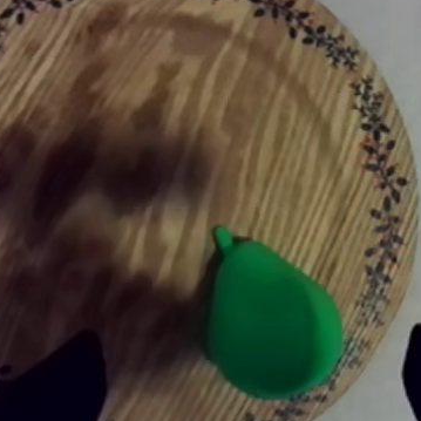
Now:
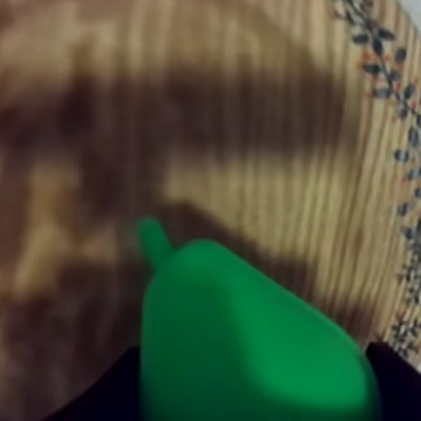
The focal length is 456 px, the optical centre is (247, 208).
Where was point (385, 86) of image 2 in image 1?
[375, 163]
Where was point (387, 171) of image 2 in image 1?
[363, 222]
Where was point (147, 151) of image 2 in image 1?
[196, 161]
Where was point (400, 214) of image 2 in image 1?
[366, 255]
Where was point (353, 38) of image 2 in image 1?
[361, 124]
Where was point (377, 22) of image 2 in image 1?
[380, 118]
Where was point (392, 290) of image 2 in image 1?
[349, 311]
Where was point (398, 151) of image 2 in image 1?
[373, 210]
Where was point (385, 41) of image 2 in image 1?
[382, 132]
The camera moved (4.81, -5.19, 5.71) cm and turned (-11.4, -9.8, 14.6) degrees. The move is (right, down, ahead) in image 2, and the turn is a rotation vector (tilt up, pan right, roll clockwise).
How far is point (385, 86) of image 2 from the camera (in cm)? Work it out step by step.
Match in image 1: (375, 163)
Lens distortion: too large to triangulate
Depth by eye ≈ 20.0 cm
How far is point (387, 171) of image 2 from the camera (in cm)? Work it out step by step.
Match in image 1: (363, 222)
Lens distortion: too large to triangulate
Depth by eye ≈ 20.6 cm
